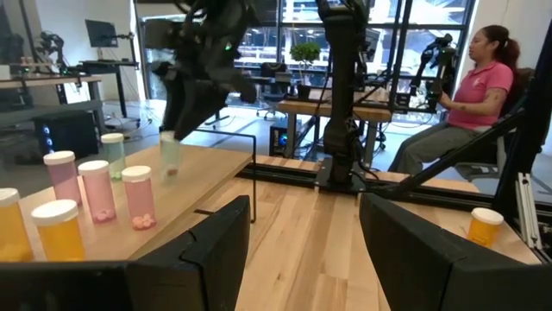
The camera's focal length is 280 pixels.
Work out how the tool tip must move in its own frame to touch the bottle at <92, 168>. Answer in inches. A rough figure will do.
left: 8 in / down: 2 in / forward: 6 in
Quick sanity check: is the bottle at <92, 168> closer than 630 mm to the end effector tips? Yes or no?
yes
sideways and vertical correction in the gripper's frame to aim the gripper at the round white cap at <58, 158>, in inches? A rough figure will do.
left: 10 in / down: 2 in
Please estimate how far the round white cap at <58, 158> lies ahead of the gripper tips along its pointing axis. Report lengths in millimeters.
approximately 182 mm
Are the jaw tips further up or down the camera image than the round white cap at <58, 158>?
down
